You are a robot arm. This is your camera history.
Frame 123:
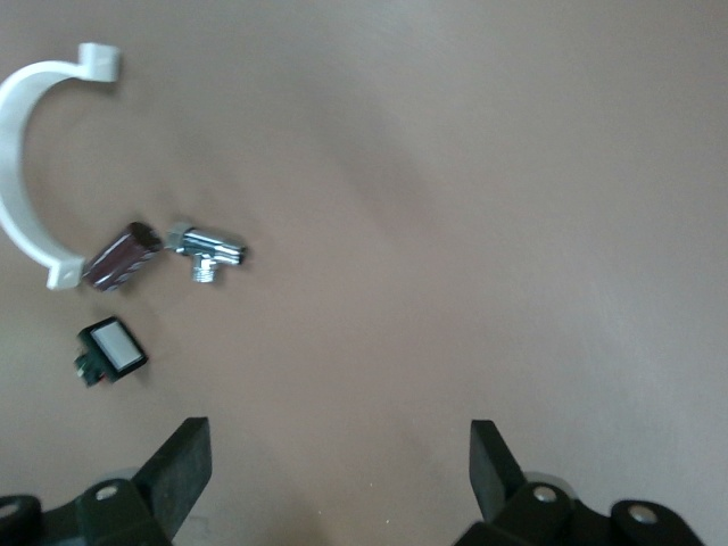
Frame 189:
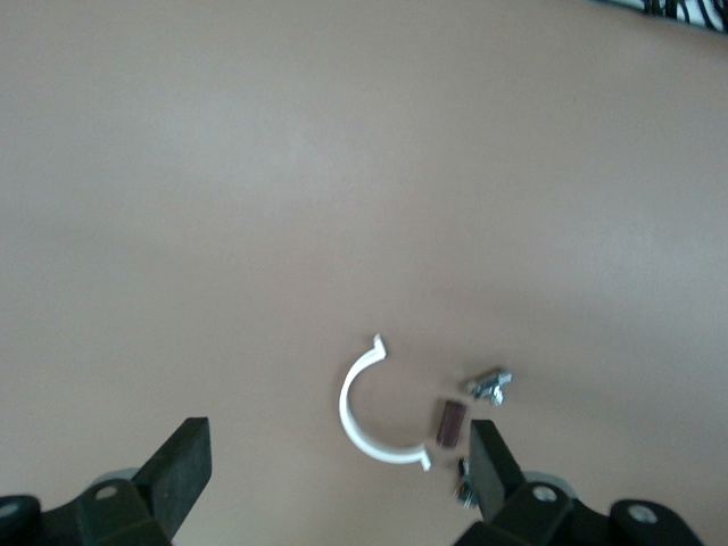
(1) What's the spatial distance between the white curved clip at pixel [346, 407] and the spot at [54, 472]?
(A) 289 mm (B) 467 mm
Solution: B
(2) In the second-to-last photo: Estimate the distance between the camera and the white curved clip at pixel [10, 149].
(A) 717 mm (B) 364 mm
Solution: B
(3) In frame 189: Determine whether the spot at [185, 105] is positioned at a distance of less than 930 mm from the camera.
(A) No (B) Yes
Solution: B
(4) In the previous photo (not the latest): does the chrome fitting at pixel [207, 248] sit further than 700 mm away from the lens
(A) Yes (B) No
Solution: B
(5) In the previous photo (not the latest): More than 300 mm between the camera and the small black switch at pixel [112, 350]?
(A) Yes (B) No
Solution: A
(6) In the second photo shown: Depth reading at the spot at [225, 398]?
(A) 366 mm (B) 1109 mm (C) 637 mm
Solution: C
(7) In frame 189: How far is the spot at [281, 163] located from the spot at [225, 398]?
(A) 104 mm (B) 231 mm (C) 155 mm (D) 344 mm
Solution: D
